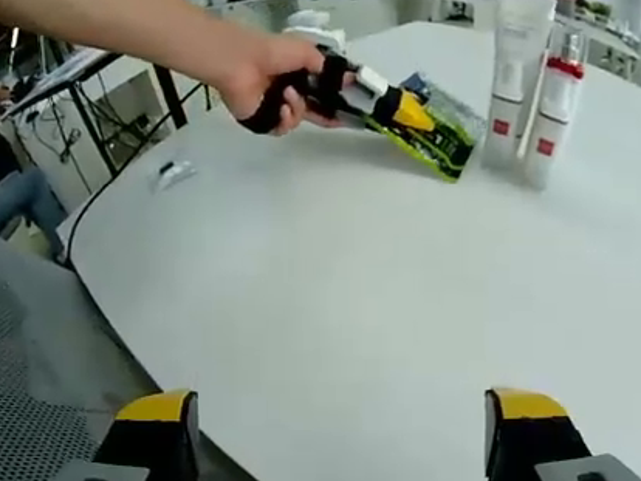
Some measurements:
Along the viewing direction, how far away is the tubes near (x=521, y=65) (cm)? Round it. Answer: Roughly 22 centimeters.
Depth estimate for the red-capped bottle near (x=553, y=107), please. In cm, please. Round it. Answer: 21 centimeters or so.
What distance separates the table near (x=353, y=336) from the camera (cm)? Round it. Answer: Approximately 20 centimeters.
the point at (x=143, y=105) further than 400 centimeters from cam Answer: no
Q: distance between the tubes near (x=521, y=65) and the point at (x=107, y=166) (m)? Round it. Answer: About 1.65 meters.
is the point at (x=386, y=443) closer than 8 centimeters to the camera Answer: no
